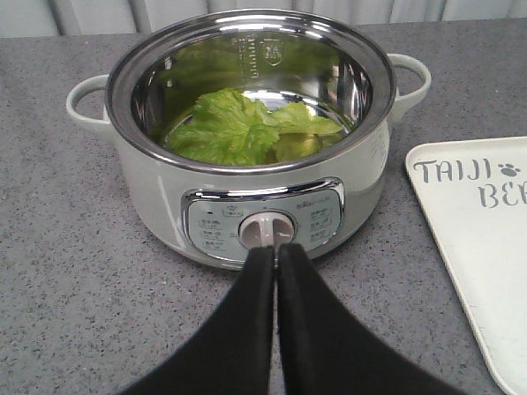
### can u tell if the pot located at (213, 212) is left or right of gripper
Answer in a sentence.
The lateral correction needed for the pot located at (213, 212) is to the left.

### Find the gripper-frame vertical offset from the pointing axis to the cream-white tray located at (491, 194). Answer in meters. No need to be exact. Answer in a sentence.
The up/down move of the end effector in its own frame that lines it up with the cream-white tray located at (491, 194) is 0.11 meters down.

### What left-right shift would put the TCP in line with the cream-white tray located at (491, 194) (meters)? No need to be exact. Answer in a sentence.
The left/right gap between the gripper fingers and the cream-white tray located at (491, 194) measures 0.22 meters right.

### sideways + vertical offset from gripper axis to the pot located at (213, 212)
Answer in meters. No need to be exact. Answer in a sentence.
To line the gripper up with the pot located at (213, 212) in its own frame, it should move 0.04 meters left and 0.07 meters down.

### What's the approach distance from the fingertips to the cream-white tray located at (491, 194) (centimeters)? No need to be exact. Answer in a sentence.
Along the gripper's pointing direction, the cream-white tray located at (491, 194) lies ahead of the fingertips by 28 centimeters.

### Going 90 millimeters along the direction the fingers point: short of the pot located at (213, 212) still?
yes

